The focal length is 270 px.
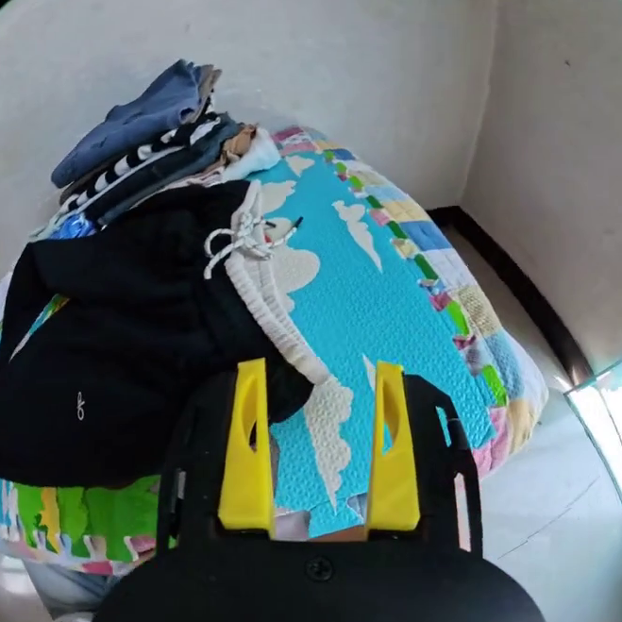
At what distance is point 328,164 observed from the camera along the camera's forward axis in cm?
66.7

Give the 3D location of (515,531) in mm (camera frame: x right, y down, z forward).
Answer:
(866, 863, 628)

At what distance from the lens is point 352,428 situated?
274 millimetres

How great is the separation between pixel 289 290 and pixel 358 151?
1164mm

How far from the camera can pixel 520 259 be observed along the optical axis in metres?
1.267

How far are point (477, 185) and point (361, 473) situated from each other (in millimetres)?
1824

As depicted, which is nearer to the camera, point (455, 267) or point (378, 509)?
point (378, 509)

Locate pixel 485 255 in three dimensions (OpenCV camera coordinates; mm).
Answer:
(1152, -422, 1559)

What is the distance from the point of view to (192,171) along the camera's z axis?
0.638 metres

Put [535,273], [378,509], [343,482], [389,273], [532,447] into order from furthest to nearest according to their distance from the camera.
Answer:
[535,273]
[532,447]
[389,273]
[343,482]
[378,509]

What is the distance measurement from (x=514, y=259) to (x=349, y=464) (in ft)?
5.431

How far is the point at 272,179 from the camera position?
664 millimetres

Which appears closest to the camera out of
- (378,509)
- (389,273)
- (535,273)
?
(378,509)

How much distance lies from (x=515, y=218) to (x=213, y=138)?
4.960ft

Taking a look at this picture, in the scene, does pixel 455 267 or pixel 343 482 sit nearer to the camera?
pixel 343 482

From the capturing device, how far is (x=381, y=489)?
5.7cm

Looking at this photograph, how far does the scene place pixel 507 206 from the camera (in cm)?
124.3

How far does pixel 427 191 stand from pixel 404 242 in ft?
4.575

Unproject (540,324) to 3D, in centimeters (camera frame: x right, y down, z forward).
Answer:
(133.8, 0.7, 121.3)

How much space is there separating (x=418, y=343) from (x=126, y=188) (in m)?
0.800

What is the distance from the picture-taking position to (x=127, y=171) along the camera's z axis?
1.853ft

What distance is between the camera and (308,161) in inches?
27.47
